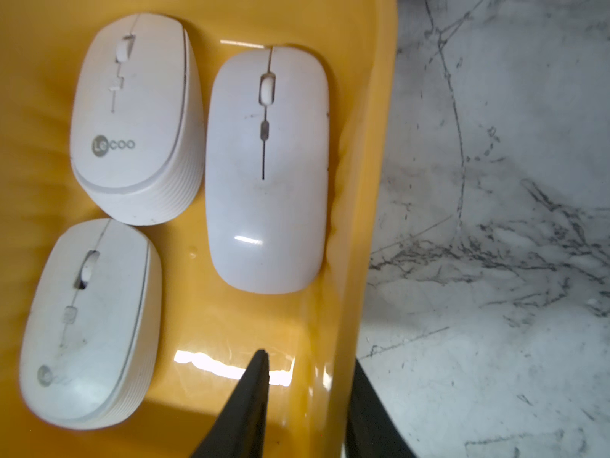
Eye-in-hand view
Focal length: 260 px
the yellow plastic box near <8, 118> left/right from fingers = left 14 centimetres
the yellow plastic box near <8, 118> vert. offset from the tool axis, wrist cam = up 8 centimetres
